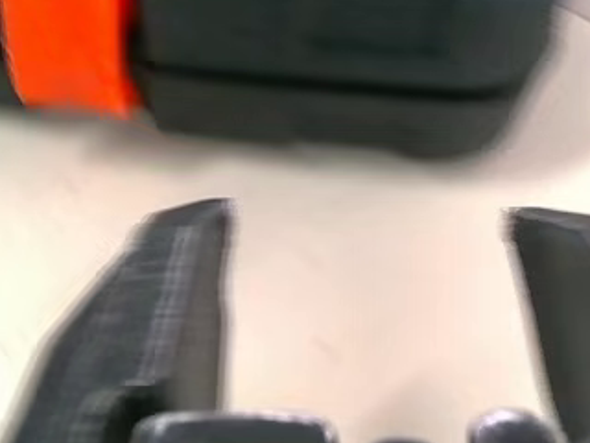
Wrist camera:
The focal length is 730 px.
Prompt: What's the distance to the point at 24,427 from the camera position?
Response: The range from the camera to the point at 24,427 is 6.5 cm.

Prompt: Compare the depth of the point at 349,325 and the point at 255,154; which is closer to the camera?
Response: In the comparison between the point at 349,325 and the point at 255,154, the closer to the camera is the point at 349,325.

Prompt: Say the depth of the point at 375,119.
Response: The scene depth at the point at 375,119 is 18.1 cm.

